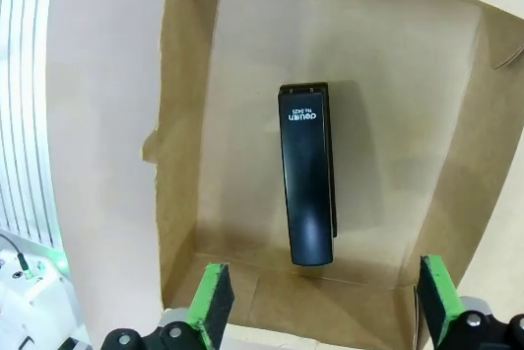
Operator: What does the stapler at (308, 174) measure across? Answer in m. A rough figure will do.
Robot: Best guess: 0.03 metres.
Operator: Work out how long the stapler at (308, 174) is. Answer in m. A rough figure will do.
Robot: Approximately 0.12 metres.
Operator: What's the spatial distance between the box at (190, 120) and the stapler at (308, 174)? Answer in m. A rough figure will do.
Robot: Estimated: 0.08 metres.
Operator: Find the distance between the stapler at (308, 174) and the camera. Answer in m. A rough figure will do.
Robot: 0.22 metres.
